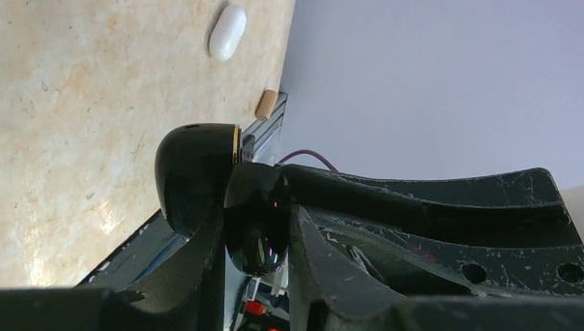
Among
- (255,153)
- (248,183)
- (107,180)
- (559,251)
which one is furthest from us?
(255,153)

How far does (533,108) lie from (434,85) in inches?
6.69

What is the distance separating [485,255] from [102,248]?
12.29 inches

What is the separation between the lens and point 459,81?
0.779 m

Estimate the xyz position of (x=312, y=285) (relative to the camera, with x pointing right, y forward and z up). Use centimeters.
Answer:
(0.4, 8.6, -2.4)

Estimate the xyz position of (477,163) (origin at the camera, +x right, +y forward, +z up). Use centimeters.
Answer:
(35.4, 83.1, 0.5)

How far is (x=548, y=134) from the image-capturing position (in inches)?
30.50

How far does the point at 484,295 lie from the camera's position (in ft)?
0.491

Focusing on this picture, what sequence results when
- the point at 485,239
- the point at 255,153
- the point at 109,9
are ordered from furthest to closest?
the point at 255,153 > the point at 109,9 > the point at 485,239

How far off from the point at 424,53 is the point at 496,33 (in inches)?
4.59

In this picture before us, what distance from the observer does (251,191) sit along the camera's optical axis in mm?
127

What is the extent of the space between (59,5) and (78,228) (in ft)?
0.553

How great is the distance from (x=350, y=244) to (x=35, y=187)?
21.0cm

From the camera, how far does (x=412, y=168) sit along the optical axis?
2.868 ft

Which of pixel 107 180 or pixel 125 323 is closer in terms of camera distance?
pixel 125 323

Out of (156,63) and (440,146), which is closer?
(156,63)

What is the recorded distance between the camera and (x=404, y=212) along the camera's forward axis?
0.181 m

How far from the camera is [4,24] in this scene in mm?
202

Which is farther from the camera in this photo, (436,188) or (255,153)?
(255,153)

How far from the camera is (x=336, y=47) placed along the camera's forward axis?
81.4cm

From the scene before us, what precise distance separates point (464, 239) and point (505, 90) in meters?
0.672

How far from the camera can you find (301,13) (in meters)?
0.803

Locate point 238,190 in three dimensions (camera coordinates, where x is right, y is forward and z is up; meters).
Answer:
(-0.017, 0.127, -0.007)
